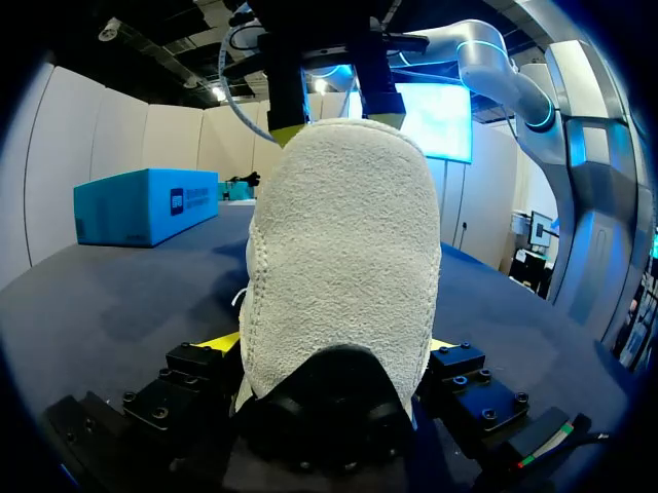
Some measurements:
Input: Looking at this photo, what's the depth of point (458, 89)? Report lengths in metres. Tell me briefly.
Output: About 1.08 m.
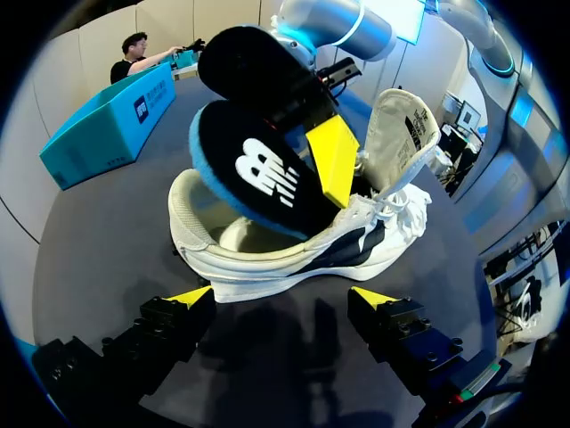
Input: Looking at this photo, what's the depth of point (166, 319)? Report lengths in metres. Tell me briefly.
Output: About 0.06 m.
